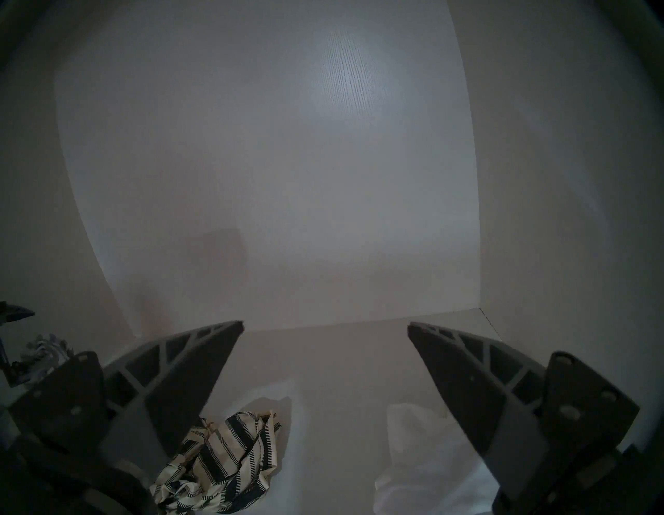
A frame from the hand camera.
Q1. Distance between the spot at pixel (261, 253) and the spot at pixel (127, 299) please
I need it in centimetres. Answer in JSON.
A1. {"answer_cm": 46.5}

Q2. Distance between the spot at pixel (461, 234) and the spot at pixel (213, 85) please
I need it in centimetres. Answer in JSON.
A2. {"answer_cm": 53.5}

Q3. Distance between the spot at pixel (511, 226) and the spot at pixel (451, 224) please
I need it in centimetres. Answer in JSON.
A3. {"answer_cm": 12.0}

